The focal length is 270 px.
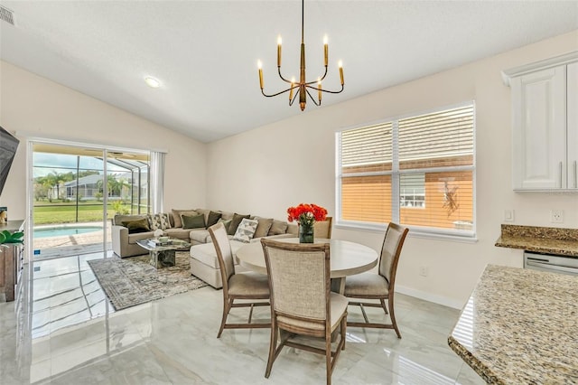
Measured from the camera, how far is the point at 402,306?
294cm

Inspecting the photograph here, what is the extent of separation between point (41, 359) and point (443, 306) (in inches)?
146

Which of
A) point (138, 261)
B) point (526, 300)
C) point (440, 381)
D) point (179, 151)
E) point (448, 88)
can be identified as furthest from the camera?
point (179, 151)

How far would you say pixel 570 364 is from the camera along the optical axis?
1.94ft

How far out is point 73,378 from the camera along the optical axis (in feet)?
6.10

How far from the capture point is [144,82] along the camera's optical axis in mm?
4359

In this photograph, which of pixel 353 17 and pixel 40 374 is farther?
pixel 353 17

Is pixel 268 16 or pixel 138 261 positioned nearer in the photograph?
pixel 268 16

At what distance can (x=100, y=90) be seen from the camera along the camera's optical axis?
5016 mm

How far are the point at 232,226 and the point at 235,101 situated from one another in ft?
7.72

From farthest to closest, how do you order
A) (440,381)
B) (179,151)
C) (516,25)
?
(179,151), (516,25), (440,381)

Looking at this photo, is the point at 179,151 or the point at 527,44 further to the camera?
the point at 179,151

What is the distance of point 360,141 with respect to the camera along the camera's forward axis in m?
3.82

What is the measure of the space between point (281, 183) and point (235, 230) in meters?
1.33

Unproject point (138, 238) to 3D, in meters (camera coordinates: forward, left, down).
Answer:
(5.19, 2.93, 0.89)

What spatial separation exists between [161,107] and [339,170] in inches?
148

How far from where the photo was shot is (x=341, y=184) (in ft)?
13.3

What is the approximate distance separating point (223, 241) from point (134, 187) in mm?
4780

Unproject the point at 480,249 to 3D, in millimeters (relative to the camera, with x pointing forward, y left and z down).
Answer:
(2762, -1979, 594)

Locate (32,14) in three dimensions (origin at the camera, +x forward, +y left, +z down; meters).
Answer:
(3.19, 3.07, -2.12)

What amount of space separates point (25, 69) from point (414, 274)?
7.05 meters

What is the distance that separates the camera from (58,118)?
5031 mm

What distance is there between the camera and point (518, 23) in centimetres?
224
